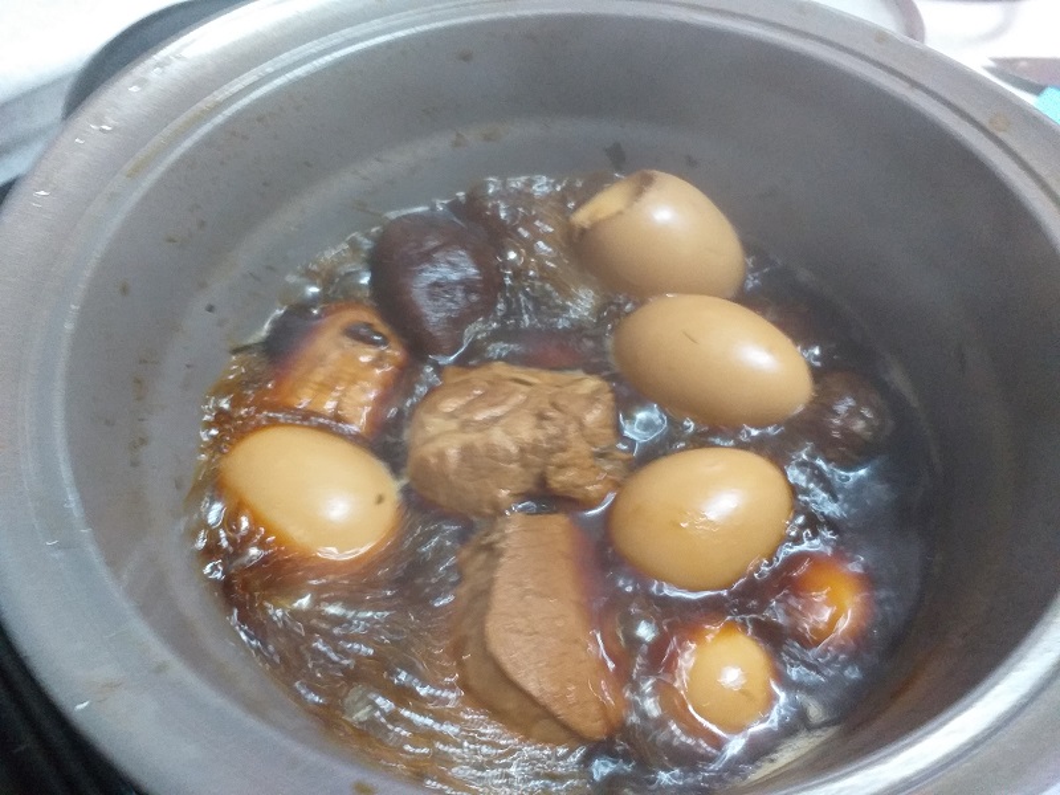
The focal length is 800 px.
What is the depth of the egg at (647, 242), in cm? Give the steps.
Opposite edges: (575, 234), (737, 234)
Real size: about 4.9 cm
Size in pixels = 737 - 575 = 162 px
Depth = focal length * real size / size in pixels = 800 * 4.9 / 162 = 24.2 cm
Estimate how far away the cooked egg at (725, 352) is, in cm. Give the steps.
Opposite edges: (618, 325), (811, 396)
Real size: about 5.7 cm
Size in pixels = sqrt((811 - 618)^2 + (396 - 325)^2) = 206 px
Depth = focal length * real size / size in pixels = 800 * 5.7 / 206 = 22.1 cm
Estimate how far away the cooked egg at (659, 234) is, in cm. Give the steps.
Opposite edges: (575, 233), (737, 233)
Real size: about 4.9 cm
Size in pixels = 737 - 575 = 162 px
Depth = focal length * real size / size in pixels = 800 * 4.9 / 162 = 24.2 cm
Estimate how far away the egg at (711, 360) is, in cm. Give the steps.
Opposite edges: (618, 326), (813, 396)
Real size: about 5.8 cm
Size in pixels = sqrt((813 - 618)^2 + (396 - 326)^2) = 207 px
Depth = focal length * real size / size in pixels = 800 * 5.8 / 207 = 22.4 cm
